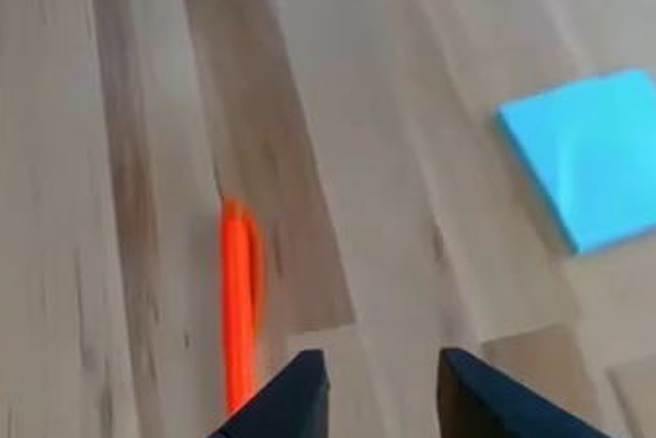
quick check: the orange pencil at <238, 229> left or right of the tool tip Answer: Left.
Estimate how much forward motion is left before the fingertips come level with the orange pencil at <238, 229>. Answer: 0.144 metres.
